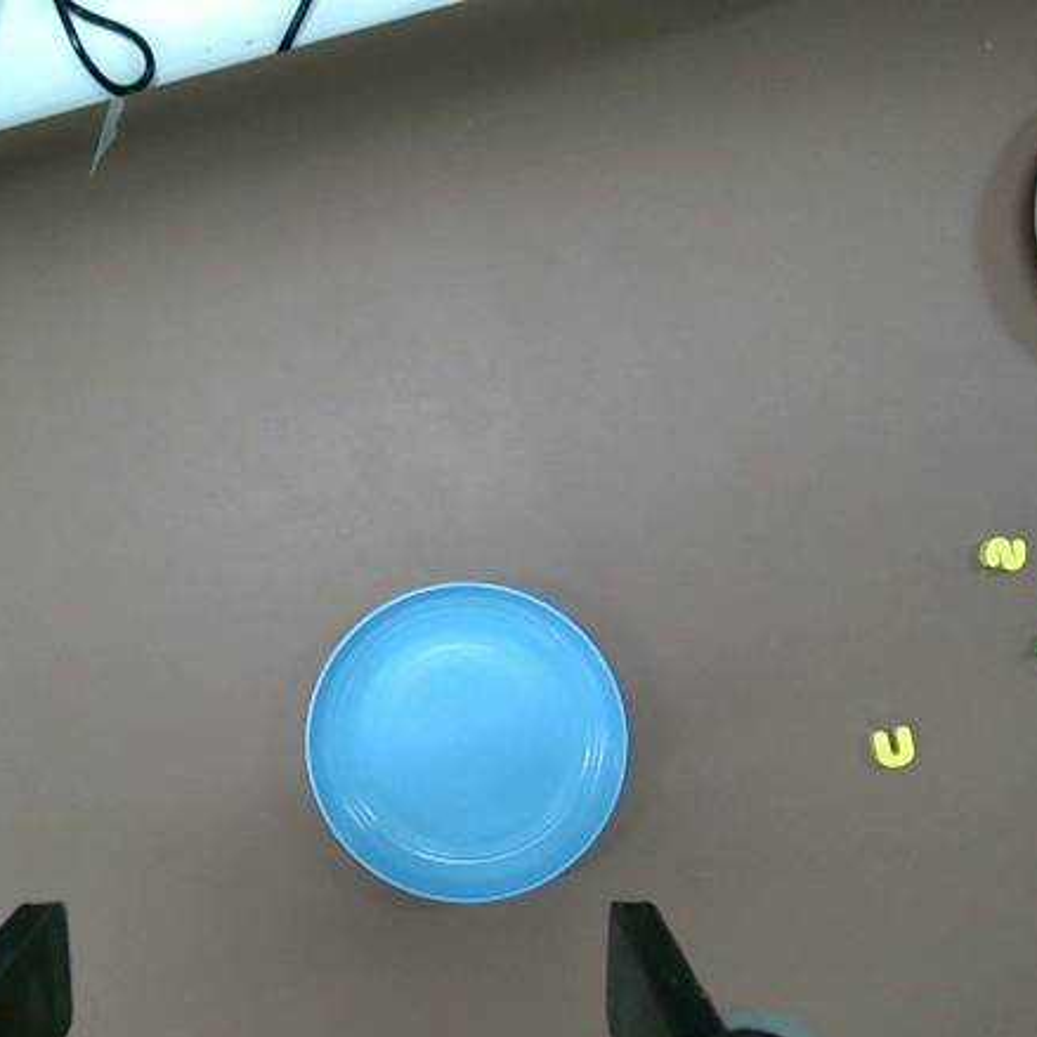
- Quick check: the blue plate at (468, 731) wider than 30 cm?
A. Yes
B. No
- B. No
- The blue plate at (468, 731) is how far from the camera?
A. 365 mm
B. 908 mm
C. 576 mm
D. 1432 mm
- C. 576 mm
